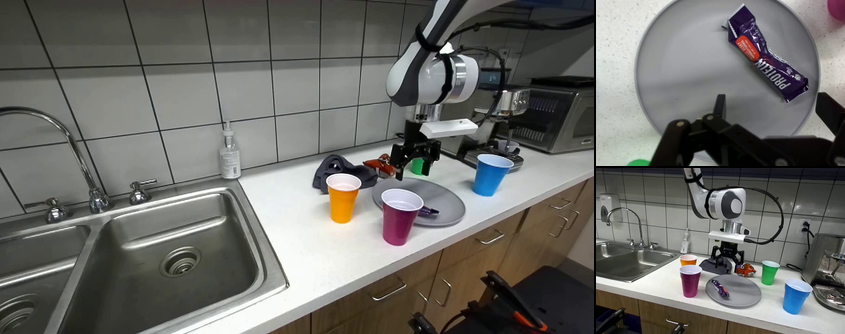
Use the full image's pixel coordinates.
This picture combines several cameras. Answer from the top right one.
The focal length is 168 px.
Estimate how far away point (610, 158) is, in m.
0.292
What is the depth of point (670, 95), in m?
0.258
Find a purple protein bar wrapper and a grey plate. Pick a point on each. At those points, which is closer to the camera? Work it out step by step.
Purple protein bar wrapper: pixel (768, 60), depth ≈ 22.1 cm
Grey plate: pixel (682, 75), depth ≈ 25.1 cm
Depths: 22.1 < 25.1
Closer: purple protein bar wrapper
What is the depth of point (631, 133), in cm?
27.9
